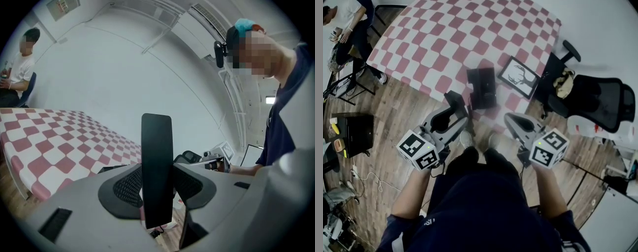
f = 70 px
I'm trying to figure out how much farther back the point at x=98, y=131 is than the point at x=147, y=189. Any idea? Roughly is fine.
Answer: 549 mm
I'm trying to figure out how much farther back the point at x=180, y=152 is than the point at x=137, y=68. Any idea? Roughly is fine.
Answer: 416 mm
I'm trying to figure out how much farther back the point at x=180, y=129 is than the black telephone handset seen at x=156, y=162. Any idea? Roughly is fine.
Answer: 1191 mm
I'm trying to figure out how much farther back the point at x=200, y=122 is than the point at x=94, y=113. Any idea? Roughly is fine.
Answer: 606 mm
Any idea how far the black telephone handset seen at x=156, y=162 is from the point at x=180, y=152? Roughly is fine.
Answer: 1417 mm
